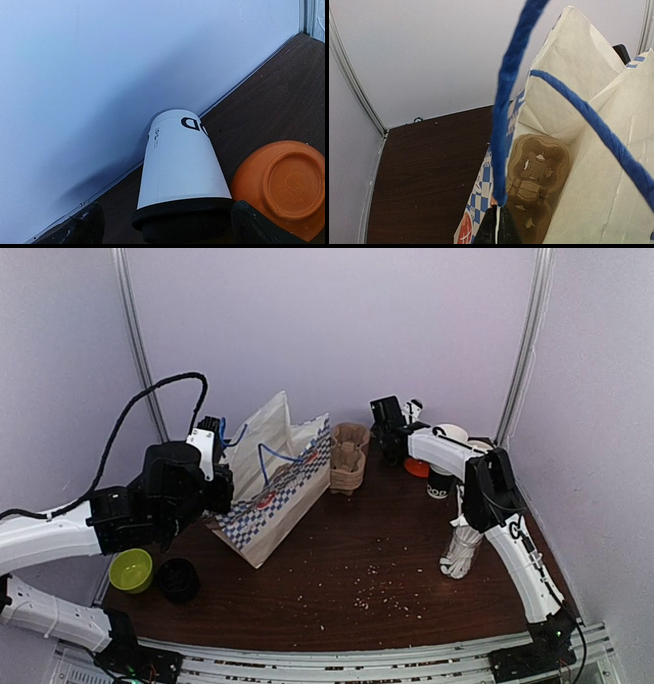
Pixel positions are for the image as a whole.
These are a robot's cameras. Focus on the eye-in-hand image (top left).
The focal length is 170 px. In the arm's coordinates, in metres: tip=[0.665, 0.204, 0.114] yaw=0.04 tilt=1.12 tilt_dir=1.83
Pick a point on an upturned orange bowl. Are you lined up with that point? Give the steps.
Upturned orange bowl: at (281, 185)
Going straight down, the gripper lands at: (170, 214)
Offset right in the picture ≈ 0.075 m
Offset up in the picture ≈ 0.010 m
Picture right, in the arm's axes = (cos(yaw), sin(yaw)) = (cos(0.04), sin(0.04)) = (0.999, 0.040)
Picture up, in the arm's axes = (-sin(yaw), cos(yaw)) = (-0.040, 0.999)
Move = offset right * picture right + offset up * picture up = 0.075 * (0.999, 0.040) + 0.010 * (-0.040, 0.999) = (0.075, 0.013) m
New position = tip + move = (0.665, 0.204) + (0.075, 0.013) = (0.740, 0.217) m
Length of the move = sqrt(0.075^2 + 0.013^2) = 0.076 m
Lined up (within 0.02 m)? 0.076 >= 0.02, so no
